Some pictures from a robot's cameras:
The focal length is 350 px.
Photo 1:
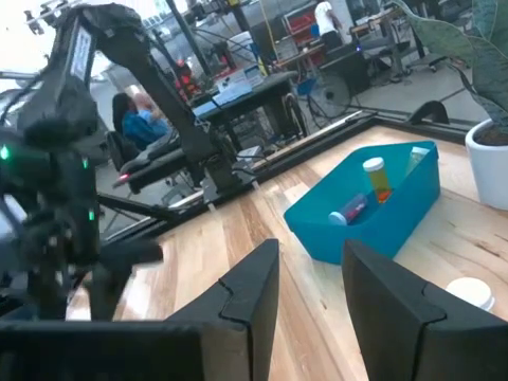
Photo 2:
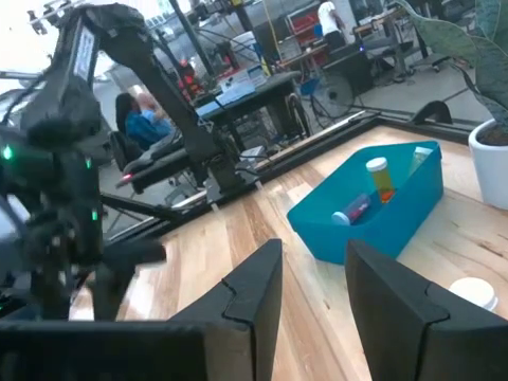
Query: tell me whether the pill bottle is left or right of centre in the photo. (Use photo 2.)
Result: right
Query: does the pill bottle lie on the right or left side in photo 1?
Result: right
